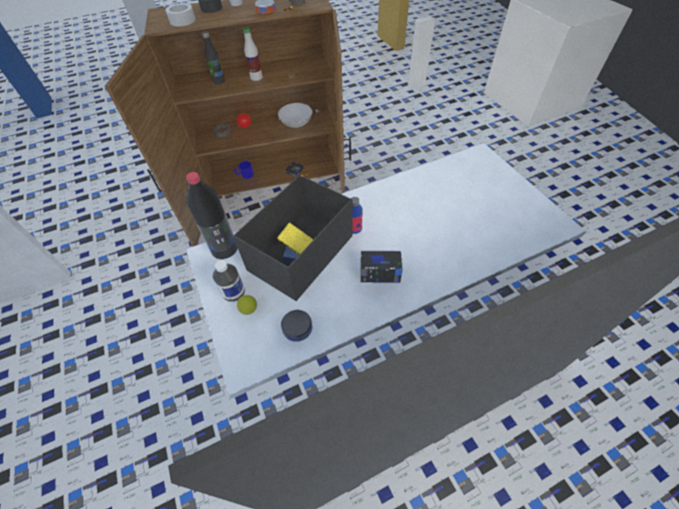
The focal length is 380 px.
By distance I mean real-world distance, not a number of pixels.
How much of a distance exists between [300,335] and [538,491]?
1.073m

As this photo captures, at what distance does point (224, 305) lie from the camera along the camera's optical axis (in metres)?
1.117

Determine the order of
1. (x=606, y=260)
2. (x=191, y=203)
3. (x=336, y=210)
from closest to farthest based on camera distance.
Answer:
(x=606, y=260), (x=191, y=203), (x=336, y=210)

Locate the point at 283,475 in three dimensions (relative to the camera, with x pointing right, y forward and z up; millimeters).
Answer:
(-99, 672, -390)

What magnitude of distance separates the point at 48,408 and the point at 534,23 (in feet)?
10.545

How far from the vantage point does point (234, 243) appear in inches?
47.67

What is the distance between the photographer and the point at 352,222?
1207mm

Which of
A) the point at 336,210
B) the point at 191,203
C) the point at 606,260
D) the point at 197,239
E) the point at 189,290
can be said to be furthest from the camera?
the point at 197,239

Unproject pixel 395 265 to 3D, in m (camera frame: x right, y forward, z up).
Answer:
(0.160, 1.096, -0.033)

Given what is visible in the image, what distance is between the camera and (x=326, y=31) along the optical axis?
1.848m

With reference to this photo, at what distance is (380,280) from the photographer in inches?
44.69

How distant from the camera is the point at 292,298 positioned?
3.664 ft

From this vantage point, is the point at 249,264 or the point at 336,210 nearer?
the point at 249,264

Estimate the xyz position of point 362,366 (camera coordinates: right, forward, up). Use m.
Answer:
(0.097, 1.640, -0.483)

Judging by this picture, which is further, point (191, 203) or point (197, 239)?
point (197, 239)

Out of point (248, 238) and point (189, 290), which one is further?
point (189, 290)

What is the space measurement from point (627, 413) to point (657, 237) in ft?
4.100

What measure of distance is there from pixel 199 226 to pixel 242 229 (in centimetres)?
13.7

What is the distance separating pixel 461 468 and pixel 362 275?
86.6cm

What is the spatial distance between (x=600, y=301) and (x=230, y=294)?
908 millimetres

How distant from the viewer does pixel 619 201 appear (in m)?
2.175

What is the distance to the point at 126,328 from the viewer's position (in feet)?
5.857

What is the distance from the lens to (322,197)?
1206 millimetres
